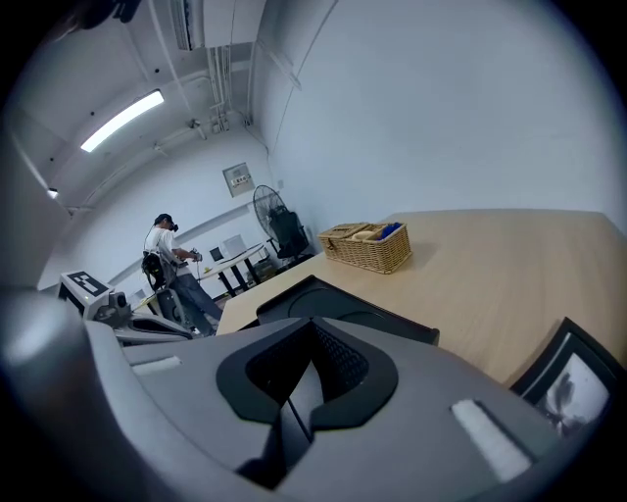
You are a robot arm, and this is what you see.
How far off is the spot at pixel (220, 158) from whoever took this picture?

Around 216.8 centimetres.

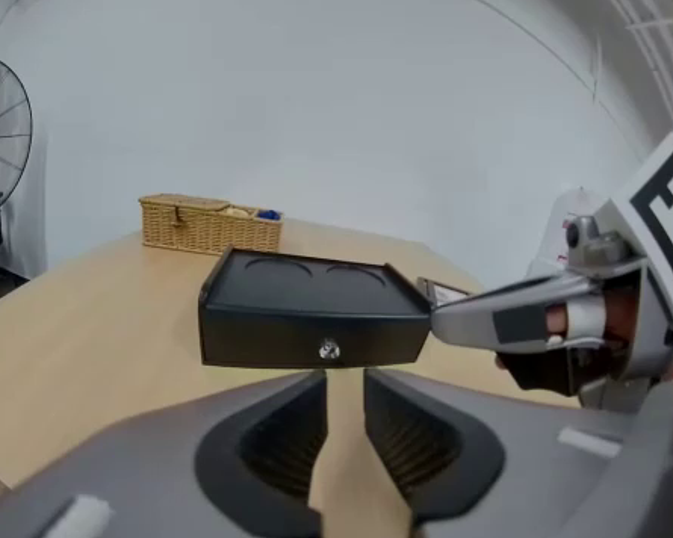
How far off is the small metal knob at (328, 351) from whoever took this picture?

Around 21.2 centimetres.

